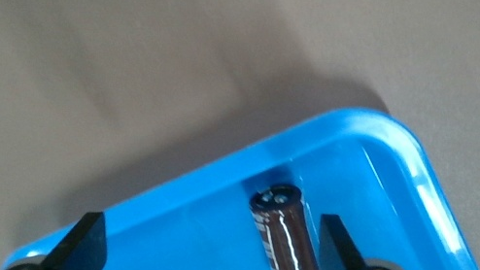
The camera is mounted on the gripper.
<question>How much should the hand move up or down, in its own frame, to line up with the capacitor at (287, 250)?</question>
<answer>24 mm down</answer>
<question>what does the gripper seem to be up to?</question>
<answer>it looks like it's picking up or placing a small dark cylinder in a tray.</answer>
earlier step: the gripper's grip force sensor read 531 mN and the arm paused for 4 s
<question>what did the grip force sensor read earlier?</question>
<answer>the grip force sensor read 531 mN.</answer>
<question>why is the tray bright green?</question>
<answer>it's not green, it's blue</answer>
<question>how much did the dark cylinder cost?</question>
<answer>can't tell from the photo</answer>
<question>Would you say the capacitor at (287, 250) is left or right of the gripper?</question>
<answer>Right</answer>
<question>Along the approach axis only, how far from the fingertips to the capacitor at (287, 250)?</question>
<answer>33 mm</answer>
